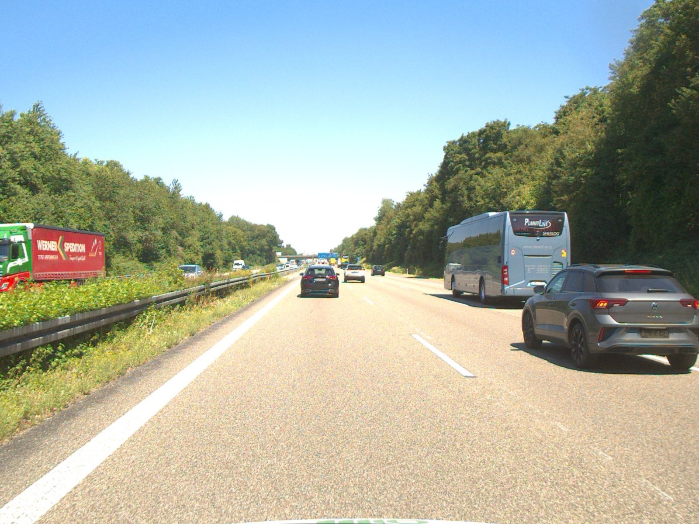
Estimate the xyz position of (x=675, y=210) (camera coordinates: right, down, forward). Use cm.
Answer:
(1666, -252, 3641)

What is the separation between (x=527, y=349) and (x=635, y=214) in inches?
1156

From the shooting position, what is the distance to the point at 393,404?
7851mm

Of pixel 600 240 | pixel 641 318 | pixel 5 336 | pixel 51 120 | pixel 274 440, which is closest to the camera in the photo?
pixel 274 440

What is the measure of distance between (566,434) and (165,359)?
6863mm

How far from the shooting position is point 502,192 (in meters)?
66.1

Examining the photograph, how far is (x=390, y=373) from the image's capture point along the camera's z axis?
33.3ft

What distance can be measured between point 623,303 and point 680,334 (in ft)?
3.05

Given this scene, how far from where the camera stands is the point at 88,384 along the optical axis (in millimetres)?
8296

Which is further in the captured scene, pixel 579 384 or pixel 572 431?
pixel 579 384

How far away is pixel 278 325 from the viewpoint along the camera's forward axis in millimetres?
17513

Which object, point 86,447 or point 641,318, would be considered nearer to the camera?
point 86,447

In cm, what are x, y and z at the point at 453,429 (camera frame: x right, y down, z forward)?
(97, 149, 663)

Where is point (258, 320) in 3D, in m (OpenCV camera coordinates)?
(-2.45, 1.51, 19.05)

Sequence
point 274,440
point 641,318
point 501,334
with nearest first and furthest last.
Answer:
point 274,440 < point 641,318 < point 501,334

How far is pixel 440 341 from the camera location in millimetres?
14414

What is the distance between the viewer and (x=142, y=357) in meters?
10.9

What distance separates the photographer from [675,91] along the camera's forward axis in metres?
35.7

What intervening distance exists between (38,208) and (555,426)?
67.5 m

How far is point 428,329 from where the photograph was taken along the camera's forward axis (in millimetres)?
16765

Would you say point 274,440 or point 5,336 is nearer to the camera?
point 274,440

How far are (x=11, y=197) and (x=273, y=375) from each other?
63.3m

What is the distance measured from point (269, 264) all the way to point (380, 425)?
63.1 m
